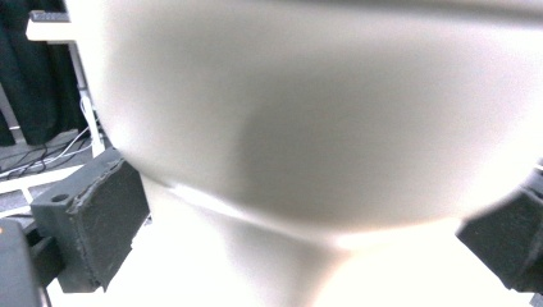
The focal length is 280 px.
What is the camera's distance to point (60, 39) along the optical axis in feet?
3.804

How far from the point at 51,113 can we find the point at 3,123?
0.228 m

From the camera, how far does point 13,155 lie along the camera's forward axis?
1520mm

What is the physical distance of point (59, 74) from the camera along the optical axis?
64.73 inches

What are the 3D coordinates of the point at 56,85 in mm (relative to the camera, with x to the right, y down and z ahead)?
(-1308, -419, 1678)

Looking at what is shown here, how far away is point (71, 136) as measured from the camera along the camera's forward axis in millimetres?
1735

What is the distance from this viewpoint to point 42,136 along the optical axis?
1666 millimetres

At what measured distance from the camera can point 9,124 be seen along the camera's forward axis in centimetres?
159.3

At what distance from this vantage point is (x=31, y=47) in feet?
5.076

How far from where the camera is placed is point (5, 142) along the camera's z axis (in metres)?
1.602

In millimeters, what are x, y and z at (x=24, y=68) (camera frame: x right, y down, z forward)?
(-1395, -484, 1561)

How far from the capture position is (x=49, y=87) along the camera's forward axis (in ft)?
5.425

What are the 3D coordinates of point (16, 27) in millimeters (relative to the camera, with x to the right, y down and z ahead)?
(-1366, -676, 1480)
